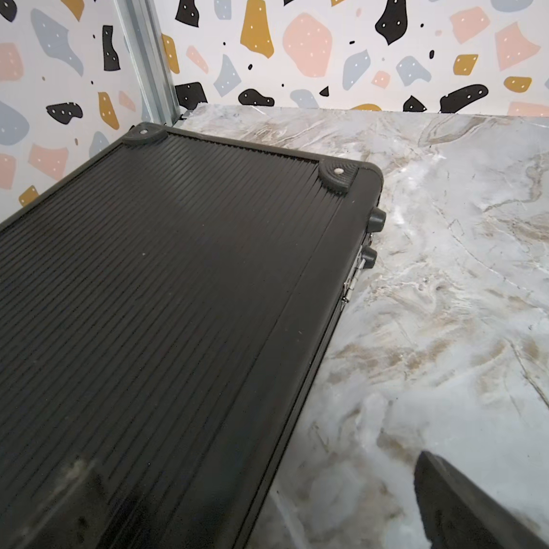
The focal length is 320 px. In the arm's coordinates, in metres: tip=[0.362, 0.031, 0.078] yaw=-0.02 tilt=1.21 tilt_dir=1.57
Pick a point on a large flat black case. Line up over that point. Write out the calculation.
Large flat black case: pixel (104, 339)
Spot straight below the gripper: (265, 493)
Error right in the image ≈ -0.071 m
Error up in the image ≈ 0.057 m
Image right, in the arm's axes = (cos(yaw), sin(yaw)) = (cos(-0.02), sin(-0.02)) = (1.000, -0.020)
Image up, in the arm's axes = (-sin(yaw), cos(yaw)) = (0.020, 1.000)
Move = error right × image right + error up × image up = -0.071 × (1.000, -0.020) + 0.057 × (0.020, 1.000) = (-0.070, 0.058) m
New position = tip + move = (0.362, 0.031) + (-0.070, 0.058) = (0.292, 0.089) m
Distance to move = √((-0.070)² + 0.058²) = 0.091 m
Lined up before moving (within 0.02 m)? 0.091 ≥ 0.02, so no
